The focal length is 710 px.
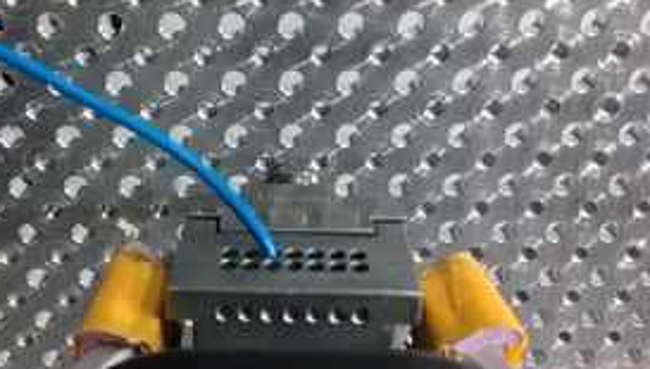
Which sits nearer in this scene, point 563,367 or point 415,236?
point 415,236

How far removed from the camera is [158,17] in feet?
0.771

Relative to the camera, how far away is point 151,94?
24.6 centimetres

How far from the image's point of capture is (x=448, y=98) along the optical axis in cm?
25.2

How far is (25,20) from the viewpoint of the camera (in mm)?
233

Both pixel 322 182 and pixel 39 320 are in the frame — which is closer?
pixel 322 182

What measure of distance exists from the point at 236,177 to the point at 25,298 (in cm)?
10.3

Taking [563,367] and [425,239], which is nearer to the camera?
[425,239]

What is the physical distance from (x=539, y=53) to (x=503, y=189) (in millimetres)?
53

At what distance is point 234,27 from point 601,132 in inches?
5.29

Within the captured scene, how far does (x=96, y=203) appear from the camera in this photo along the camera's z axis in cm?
26.4

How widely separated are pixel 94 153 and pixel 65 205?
0.025 m

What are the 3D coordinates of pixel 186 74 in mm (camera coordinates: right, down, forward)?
(-48, -38, 244)

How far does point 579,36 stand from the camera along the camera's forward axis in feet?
0.802

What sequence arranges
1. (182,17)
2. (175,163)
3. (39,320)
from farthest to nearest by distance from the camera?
(39,320), (175,163), (182,17)

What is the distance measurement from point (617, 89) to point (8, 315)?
246 mm

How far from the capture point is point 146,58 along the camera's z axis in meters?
0.243

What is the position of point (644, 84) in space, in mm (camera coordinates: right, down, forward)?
(110, -35, 253)

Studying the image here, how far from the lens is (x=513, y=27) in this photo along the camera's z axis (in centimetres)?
24.2

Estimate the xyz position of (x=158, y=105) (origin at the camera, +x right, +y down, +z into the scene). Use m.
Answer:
(-0.059, -0.028, 0.249)

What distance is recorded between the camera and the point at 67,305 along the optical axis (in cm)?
28.5

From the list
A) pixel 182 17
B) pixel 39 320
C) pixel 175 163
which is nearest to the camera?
pixel 182 17
